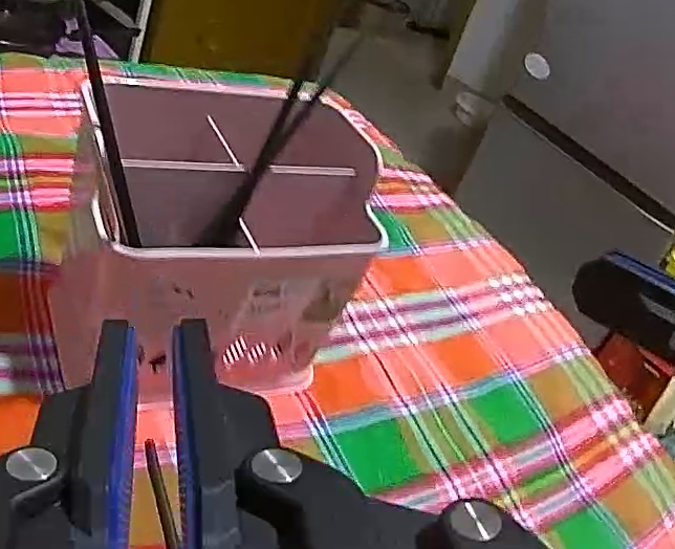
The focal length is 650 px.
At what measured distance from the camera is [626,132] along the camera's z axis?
3.886ft

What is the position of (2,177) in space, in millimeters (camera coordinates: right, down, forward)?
(-226, -63, 392)

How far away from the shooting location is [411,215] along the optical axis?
574 millimetres

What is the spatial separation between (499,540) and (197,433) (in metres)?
0.045

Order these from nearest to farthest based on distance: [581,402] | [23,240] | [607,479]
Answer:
[23,240] → [607,479] → [581,402]

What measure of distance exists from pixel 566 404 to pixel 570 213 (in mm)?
925

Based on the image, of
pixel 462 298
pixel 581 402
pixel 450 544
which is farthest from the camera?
pixel 462 298

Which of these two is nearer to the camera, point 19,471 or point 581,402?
point 19,471

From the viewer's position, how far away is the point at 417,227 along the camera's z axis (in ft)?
1.845

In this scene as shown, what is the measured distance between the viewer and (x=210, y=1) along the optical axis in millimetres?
1713

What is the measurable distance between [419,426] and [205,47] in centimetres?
168.8

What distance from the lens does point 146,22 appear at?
1.595m

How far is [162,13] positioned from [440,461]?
157.4cm

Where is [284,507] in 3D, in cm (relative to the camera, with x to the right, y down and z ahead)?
(-0.5, 3.0, 8.0)

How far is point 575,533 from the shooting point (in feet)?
1.215

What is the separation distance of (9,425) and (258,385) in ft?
0.460

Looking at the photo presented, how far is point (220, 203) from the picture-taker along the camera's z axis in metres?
0.311

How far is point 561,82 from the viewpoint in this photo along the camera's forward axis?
4.086 ft

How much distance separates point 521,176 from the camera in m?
1.350

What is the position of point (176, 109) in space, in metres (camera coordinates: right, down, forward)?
(-0.082, -0.085, 0.318)

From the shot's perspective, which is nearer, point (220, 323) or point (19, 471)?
point (19, 471)

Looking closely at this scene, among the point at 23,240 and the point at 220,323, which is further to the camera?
the point at 23,240

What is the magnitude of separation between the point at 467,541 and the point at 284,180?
0.266 metres
